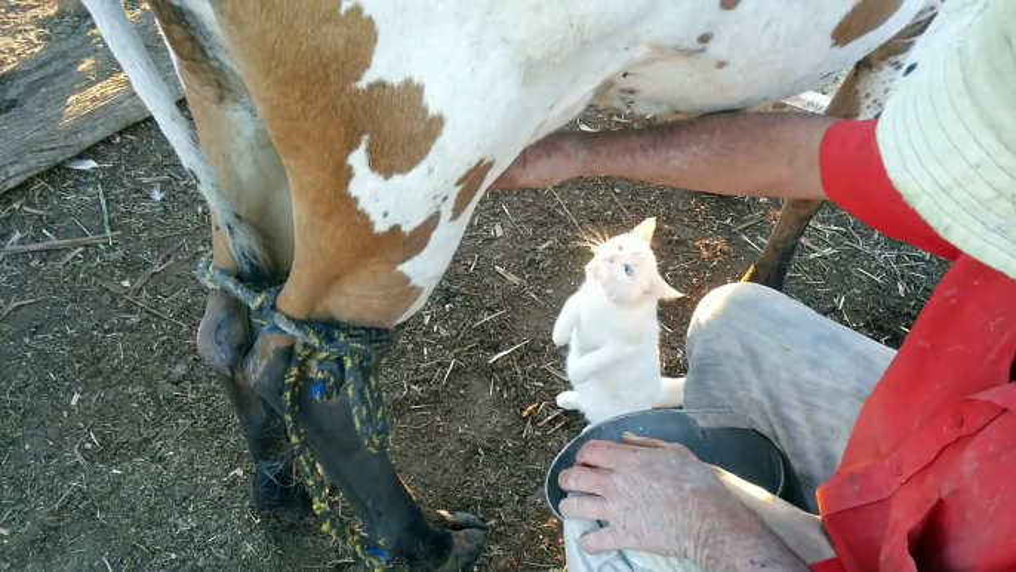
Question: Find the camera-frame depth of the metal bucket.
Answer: It's roughly 1.49 m from the lens.

